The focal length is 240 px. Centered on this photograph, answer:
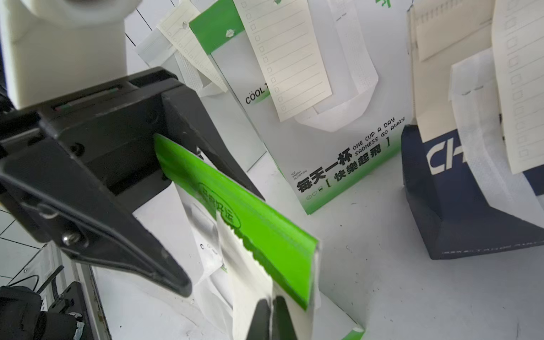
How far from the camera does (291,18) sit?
24.8cm

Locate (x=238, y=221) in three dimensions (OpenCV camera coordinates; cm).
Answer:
(-1.5, 2.2, 10.7)

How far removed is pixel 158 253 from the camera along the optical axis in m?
0.098

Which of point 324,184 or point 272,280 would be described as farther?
point 324,184

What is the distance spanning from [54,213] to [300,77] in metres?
0.237

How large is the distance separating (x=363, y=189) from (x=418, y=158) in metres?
0.157

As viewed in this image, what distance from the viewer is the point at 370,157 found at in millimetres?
346

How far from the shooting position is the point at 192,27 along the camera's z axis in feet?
0.763

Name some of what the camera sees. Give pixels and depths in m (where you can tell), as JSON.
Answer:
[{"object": "navy bag", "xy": [473, 203], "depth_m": 0.188}, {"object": "slip", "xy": [252, 295]}]

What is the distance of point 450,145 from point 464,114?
0.023 m

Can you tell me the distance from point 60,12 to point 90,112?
0.141ft

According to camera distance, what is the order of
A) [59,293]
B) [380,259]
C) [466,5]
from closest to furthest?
[466,5] < [380,259] < [59,293]

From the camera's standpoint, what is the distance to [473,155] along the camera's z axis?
17.4cm

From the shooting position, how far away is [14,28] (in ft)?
0.311

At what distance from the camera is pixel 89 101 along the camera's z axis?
0.402ft

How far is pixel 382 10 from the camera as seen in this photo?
0.863 feet

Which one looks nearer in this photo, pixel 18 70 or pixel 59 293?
pixel 18 70

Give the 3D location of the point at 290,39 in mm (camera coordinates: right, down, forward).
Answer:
(19, -128, 254)
